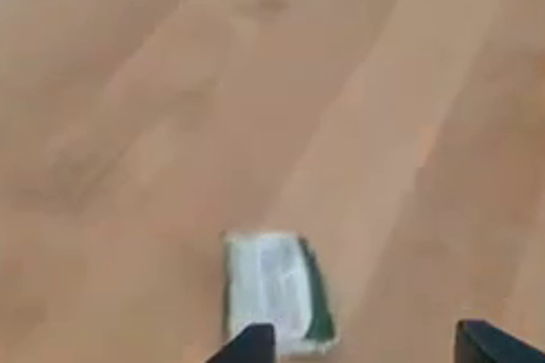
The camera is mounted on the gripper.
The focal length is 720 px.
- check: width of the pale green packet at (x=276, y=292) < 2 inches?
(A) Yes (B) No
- (A) Yes
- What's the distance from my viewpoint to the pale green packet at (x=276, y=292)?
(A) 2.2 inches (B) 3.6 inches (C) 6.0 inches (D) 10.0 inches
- (D) 10.0 inches
